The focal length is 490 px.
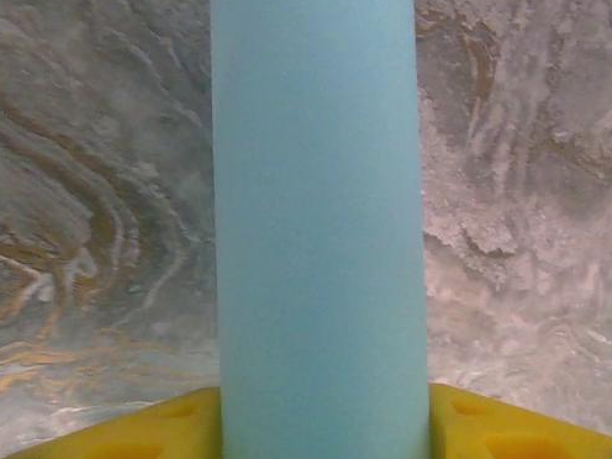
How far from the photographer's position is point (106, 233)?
13.6 centimetres

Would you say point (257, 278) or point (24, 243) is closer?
point (257, 278)

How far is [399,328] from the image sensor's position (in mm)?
69

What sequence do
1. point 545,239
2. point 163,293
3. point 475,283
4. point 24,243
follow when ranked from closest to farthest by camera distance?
point 24,243
point 163,293
point 475,283
point 545,239

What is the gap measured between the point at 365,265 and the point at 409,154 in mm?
19

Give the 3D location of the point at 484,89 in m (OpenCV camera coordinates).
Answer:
(0.075, -0.059, 0.202)

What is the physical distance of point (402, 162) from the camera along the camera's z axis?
7.1 centimetres

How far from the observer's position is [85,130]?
0.129 m

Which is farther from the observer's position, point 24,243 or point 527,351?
point 527,351

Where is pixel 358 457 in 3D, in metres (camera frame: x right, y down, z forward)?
(0.007, 0.031, 0.066)

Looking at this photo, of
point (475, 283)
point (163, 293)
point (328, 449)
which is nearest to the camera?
point (328, 449)

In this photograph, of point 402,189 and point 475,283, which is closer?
point 402,189

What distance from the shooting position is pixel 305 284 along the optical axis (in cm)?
6.5

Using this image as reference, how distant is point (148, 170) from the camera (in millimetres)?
139

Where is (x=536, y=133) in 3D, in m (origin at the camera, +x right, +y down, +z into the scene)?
(0.108, -0.045, 0.225)

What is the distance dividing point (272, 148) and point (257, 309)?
0.022 metres

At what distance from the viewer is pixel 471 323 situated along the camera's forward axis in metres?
0.227

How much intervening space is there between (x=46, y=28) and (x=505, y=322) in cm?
22.5

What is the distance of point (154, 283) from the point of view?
146mm

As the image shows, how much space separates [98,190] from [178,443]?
86 millimetres

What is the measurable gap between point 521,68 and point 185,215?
0.529 ft

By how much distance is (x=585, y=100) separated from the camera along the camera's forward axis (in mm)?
240

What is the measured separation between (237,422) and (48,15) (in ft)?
0.358
